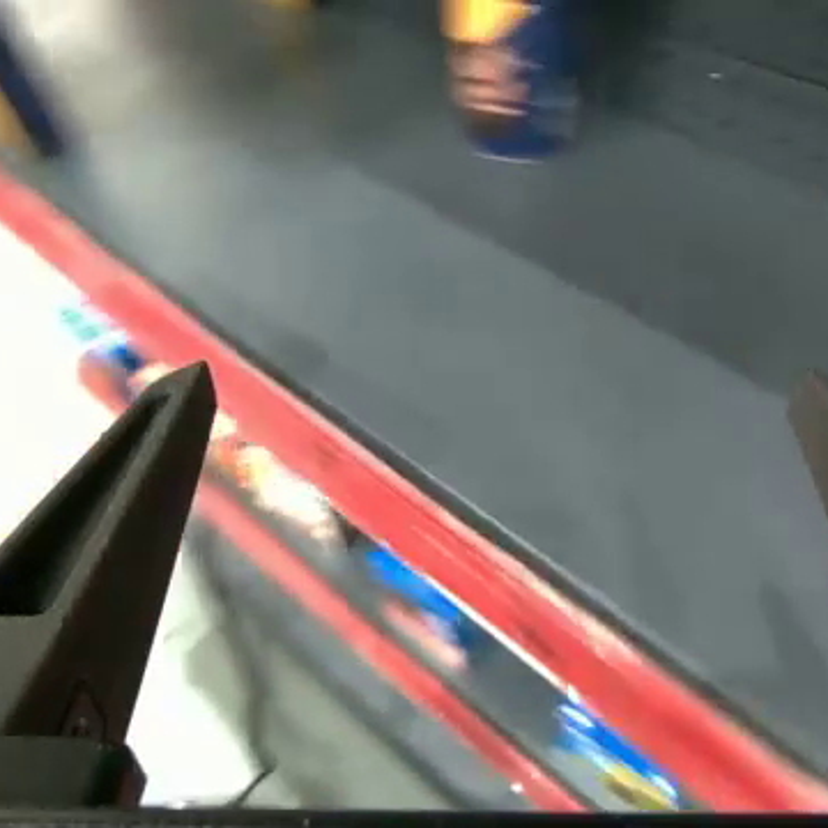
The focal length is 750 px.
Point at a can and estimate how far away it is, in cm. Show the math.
Location: (511, 44)
Edge pixels: (454, 84), (573, 72)
Span in the image = √((573 − 454)² + (84 − 72)²) = 120 px
Actual span ≈ 6.9 cm
Depth = focal length × actual span / span in the image = 750 × 6.9 / 120 = 43.1 cm
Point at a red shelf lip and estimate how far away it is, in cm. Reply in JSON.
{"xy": [741, 778], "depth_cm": 28.1}
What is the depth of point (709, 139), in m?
0.44
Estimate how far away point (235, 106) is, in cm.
48.5
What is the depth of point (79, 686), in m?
0.08
